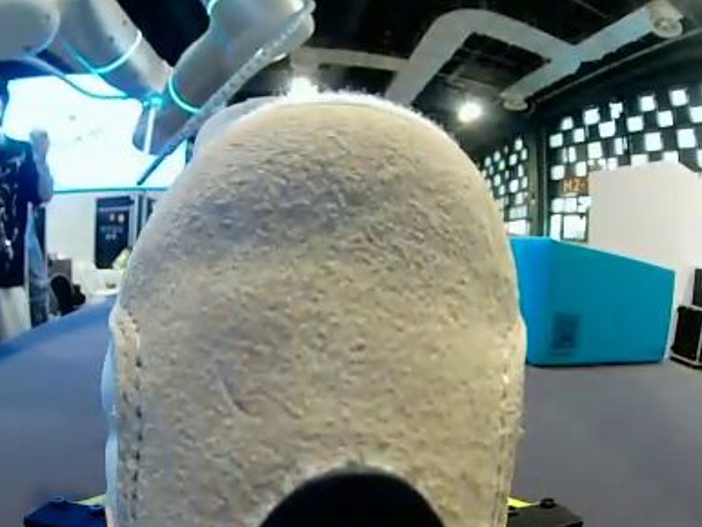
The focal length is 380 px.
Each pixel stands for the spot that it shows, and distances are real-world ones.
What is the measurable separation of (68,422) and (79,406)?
1.09 inches

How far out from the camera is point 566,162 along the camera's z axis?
18.770 ft

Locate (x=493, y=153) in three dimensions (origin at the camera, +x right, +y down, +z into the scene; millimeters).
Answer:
(2908, -2335, 7258)

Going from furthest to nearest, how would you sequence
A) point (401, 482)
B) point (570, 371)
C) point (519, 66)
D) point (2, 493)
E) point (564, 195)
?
point (564, 195), point (519, 66), point (570, 371), point (2, 493), point (401, 482)

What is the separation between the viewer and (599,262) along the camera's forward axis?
15.39 inches

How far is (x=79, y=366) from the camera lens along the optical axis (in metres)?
0.276

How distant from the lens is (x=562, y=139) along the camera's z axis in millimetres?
5747

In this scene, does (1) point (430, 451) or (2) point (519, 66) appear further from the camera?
(2) point (519, 66)

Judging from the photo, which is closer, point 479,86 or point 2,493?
point 2,493

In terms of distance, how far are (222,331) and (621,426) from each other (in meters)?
0.309

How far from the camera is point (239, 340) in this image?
4.8cm

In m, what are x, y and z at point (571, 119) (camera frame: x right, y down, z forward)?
(3.788, -2.658, 5.483)

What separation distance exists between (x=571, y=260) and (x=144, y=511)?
444 millimetres

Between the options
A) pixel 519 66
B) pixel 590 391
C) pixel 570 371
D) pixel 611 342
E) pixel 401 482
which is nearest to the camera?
pixel 401 482

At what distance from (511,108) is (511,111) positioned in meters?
0.341

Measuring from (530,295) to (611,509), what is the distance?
30.5cm

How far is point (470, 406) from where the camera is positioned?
0.163 feet

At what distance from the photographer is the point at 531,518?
70mm

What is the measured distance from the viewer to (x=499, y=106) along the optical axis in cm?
639.1

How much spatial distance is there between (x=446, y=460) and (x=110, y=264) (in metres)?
5.337

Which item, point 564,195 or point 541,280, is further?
point 564,195

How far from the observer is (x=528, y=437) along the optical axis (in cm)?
21.1

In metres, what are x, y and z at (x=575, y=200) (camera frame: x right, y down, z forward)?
(3.731, -1.217, 5.574)
